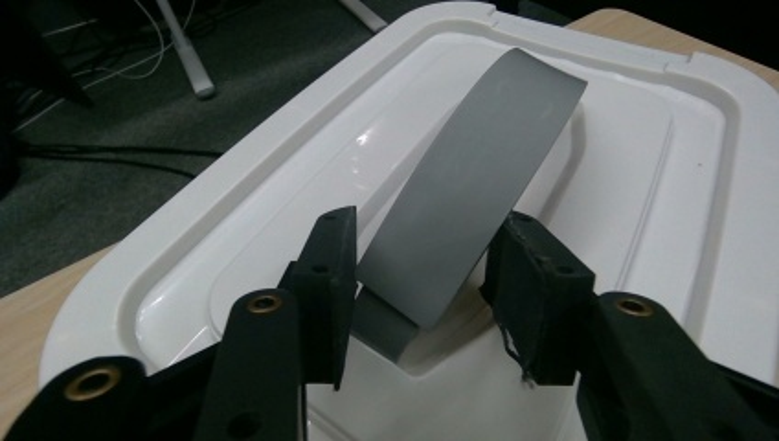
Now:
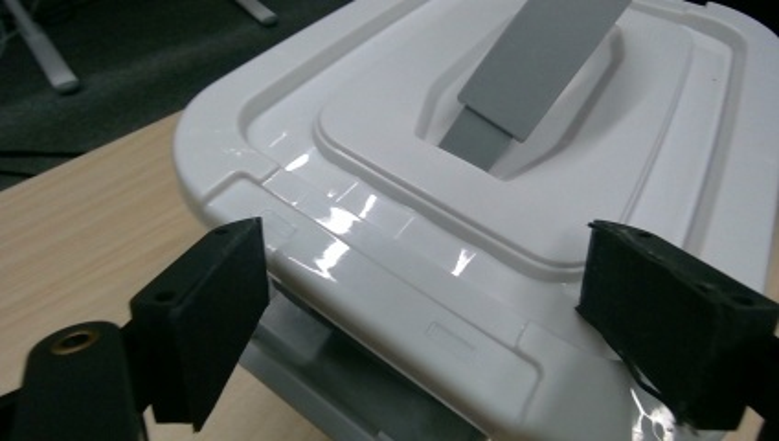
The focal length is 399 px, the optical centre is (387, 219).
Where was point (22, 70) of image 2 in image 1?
[174, 78]
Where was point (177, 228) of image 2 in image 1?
hidden
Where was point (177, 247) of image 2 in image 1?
hidden
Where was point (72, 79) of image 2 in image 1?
[210, 86]
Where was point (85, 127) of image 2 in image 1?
[216, 129]
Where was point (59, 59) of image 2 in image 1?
[201, 68]
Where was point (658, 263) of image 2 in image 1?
on the gripper
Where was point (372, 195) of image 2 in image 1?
hidden
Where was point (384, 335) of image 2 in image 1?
out of view
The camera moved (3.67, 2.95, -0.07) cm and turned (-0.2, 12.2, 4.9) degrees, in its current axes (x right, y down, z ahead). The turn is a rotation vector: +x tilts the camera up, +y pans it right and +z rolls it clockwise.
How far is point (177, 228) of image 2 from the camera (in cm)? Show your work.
Match in image 1: hidden, so can't triangulate
Depth: about 26.1 cm
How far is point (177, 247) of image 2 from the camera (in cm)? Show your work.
Match in image 1: hidden, so can't triangulate
Depth: about 25.3 cm
